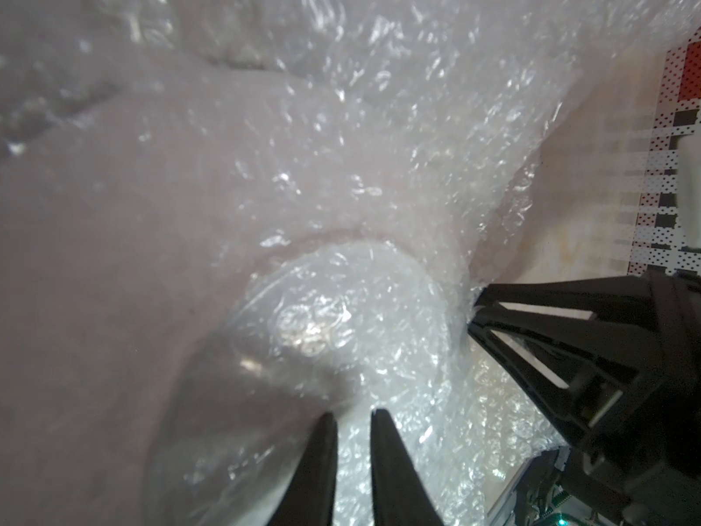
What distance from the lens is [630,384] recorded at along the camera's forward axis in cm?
12.1

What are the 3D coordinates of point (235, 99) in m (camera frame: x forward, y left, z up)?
(0.073, 0.028, 0.038)

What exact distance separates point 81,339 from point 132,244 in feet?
0.076

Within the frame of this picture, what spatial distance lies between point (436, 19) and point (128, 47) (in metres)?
0.083

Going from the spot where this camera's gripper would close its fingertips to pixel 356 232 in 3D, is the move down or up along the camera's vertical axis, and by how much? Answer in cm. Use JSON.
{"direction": "up", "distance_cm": 5.9}

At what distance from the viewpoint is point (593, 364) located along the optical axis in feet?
0.431

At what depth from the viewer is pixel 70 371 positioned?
0.220 feet

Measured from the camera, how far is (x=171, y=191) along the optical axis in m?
0.068

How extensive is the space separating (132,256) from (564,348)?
0.171m

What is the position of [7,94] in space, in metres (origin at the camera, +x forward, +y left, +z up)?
(0.054, 0.064, 0.029)

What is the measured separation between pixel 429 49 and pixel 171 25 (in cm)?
7.3

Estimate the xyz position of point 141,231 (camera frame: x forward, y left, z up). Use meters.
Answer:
(0.067, 0.048, 0.007)

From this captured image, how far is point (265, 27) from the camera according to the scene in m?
0.072

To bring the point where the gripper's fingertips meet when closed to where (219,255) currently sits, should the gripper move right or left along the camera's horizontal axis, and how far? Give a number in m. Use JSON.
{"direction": "left", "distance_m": 0.033}

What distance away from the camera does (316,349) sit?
99 millimetres

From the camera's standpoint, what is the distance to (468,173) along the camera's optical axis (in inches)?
4.97

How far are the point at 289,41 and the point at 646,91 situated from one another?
19.32 inches

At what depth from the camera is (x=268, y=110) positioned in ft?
0.251

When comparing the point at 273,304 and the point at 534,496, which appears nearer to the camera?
the point at 273,304

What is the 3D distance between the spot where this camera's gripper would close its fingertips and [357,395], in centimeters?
2.8

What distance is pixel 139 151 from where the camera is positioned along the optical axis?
6.4 centimetres

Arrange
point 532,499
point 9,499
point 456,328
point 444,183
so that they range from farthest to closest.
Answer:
point 532,499, point 456,328, point 444,183, point 9,499

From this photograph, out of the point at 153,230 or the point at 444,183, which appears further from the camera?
the point at 444,183

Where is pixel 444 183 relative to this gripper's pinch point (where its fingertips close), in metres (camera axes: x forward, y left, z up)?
(0.024, -0.038, 0.080)

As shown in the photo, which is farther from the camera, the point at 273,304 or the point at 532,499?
the point at 532,499

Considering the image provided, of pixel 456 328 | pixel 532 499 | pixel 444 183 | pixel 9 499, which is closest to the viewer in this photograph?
pixel 9 499

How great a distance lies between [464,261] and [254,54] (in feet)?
0.402
